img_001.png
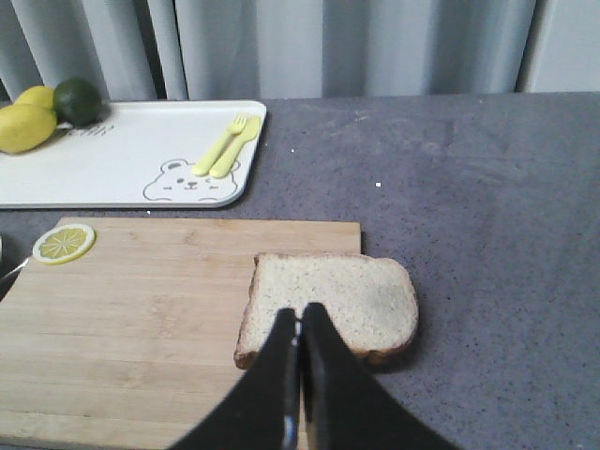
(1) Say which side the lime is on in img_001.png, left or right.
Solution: left
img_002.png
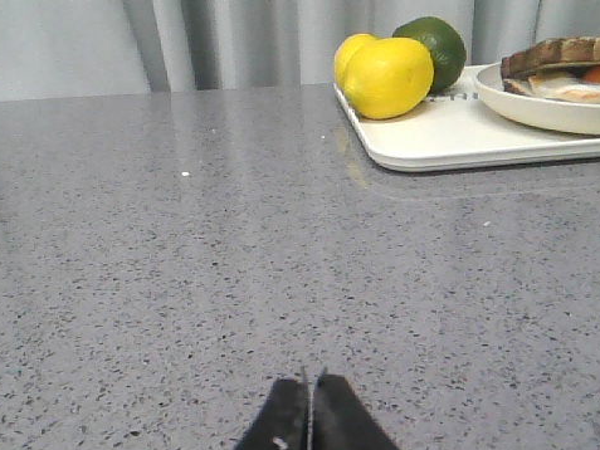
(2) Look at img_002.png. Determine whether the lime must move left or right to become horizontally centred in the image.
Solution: left
